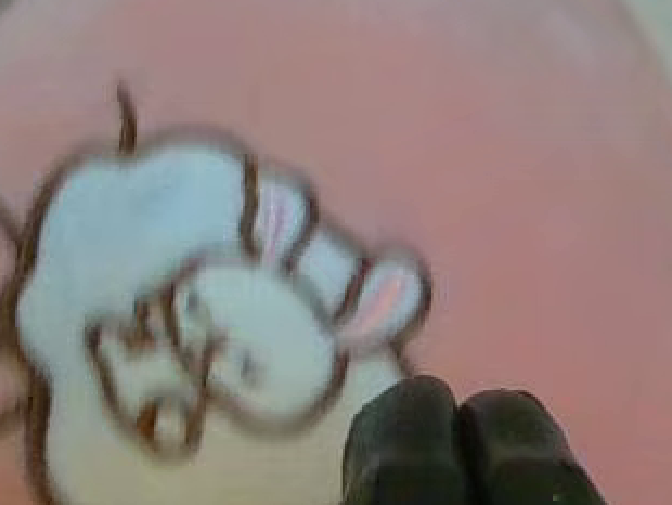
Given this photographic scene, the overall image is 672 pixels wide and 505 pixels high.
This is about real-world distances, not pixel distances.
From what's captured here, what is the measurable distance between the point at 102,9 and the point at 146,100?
0.033m

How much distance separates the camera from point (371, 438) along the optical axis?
0.286 feet

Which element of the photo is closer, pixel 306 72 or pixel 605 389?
pixel 605 389

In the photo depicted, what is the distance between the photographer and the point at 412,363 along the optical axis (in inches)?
5.75

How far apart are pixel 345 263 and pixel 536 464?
0.084 m

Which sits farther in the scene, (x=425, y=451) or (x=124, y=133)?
(x=124, y=133)

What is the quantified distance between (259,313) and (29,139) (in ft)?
0.175

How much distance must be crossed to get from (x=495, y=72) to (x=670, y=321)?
7.4 centimetres

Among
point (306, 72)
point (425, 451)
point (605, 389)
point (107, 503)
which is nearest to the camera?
point (425, 451)

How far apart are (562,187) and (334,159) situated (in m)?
0.050

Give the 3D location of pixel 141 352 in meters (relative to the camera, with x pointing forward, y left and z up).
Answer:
(0.138, 0.030, -0.016)

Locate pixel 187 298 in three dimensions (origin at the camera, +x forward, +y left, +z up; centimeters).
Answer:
(14.4, 2.4, -0.8)

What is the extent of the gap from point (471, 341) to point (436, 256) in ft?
0.059

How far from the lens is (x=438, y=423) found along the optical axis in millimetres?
87

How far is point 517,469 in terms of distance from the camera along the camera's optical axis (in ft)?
0.241

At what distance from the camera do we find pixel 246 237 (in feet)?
0.503

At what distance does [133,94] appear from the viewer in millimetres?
172

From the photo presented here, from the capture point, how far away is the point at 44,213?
0.151m

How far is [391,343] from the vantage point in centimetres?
14.7

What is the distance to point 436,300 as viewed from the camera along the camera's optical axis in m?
0.155

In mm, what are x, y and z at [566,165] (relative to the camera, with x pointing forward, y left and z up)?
(192, -51, 19)

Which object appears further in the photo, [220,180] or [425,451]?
[220,180]

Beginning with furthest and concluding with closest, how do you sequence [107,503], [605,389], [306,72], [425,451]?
[306,72] > [605,389] > [107,503] > [425,451]
